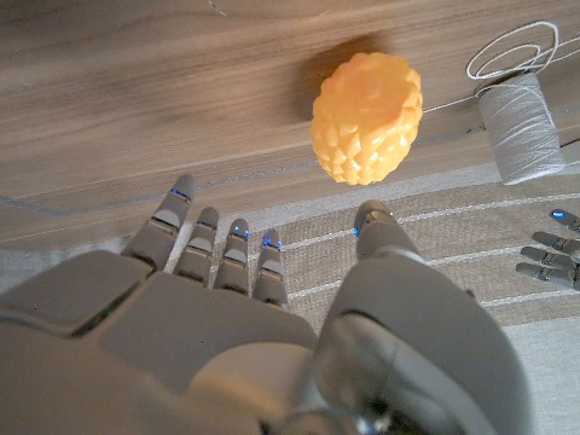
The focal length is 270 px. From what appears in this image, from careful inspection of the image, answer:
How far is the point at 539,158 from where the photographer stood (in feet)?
1.003

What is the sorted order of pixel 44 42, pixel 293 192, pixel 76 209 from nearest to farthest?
pixel 44 42
pixel 76 209
pixel 293 192

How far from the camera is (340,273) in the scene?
0.648 meters

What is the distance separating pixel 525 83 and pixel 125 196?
1.604 ft

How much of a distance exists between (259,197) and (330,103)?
0.368m

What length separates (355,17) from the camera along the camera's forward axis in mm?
177

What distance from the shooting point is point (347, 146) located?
195 mm

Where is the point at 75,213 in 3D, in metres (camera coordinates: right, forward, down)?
(-0.336, 0.380, -0.006)

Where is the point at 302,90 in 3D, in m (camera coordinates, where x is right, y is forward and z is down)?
(0.009, 0.236, -0.101)

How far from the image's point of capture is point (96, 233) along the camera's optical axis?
0.516m

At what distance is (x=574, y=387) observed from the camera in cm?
66.8

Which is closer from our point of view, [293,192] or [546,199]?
[293,192]

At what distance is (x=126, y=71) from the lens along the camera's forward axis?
6.45 inches

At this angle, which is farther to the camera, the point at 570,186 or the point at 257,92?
the point at 570,186

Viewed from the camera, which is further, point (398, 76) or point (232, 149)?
point (232, 149)

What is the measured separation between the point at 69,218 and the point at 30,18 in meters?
0.371

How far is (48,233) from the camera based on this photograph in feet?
1.437

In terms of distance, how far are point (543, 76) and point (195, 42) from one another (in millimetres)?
380

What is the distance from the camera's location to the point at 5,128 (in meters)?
0.178

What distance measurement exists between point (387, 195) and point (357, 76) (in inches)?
21.41

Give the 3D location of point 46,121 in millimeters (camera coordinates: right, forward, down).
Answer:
(-185, 184, -68)

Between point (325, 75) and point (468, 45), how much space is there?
0.385 feet

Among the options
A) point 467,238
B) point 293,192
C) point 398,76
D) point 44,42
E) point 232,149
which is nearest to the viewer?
point 44,42
